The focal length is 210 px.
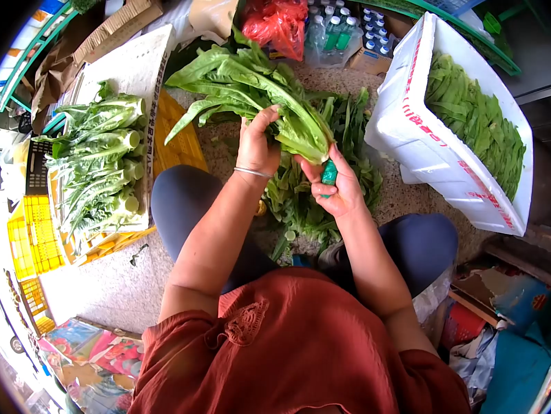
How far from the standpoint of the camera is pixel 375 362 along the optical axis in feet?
0.481

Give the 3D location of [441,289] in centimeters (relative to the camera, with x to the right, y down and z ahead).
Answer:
(70.7, 34.7, 64.9)

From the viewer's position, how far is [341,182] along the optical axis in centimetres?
32.9

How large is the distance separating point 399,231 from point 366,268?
125 millimetres

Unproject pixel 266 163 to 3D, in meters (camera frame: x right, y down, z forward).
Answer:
(-0.014, -0.064, 0.304)

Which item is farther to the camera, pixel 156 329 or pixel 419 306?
pixel 419 306

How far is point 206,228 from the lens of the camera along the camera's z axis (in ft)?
0.936

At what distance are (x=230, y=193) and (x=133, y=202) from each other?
0.718ft

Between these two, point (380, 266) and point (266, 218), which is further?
point (266, 218)

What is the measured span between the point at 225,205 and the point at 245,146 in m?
0.085

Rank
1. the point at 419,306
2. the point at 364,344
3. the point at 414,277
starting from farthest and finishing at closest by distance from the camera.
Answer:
the point at 419,306 → the point at 414,277 → the point at 364,344

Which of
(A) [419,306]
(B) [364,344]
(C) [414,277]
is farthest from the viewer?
(A) [419,306]

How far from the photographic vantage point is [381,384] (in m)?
0.123

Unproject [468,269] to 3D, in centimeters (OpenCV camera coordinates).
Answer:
(91.6, 28.7, 66.3)

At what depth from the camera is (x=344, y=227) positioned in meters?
0.341

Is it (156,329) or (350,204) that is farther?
(350,204)

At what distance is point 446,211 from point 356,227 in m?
0.761

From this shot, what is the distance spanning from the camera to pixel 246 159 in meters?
0.288

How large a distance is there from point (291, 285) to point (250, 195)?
0.460 ft

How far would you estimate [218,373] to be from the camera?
141 mm

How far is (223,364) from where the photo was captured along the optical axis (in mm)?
151

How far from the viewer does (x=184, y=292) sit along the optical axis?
0.250 m

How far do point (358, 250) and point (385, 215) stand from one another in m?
0.506
